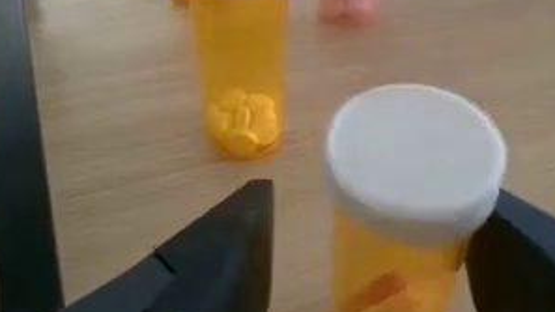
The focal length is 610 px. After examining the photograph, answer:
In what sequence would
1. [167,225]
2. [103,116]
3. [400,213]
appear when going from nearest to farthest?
[400,213]
[167,225]
[103,116]

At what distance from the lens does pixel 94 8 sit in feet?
0.749

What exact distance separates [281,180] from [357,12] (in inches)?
3.26

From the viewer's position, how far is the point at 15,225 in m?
0.118

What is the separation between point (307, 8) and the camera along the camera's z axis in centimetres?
23.2

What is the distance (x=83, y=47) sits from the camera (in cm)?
21.1

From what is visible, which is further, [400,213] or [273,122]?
[273,122]

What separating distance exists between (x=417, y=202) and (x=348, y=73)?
0.127 m

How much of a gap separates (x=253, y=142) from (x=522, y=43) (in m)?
0.115

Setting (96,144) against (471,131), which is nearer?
(471,131)

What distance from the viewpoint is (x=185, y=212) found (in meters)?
0.161

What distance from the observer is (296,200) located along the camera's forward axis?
16.4 cm

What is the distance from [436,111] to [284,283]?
0.068 m

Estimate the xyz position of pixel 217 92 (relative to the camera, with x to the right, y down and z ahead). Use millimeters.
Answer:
(-16, -17, 162)

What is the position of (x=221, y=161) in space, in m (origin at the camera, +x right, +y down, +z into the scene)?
(-0.016, 0.001, 0.174)

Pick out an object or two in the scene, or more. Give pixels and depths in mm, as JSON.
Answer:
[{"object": "orange bottle", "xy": [408, 238], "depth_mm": 85}]

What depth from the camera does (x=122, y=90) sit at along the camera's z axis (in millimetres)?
196

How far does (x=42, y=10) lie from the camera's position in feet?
0.742
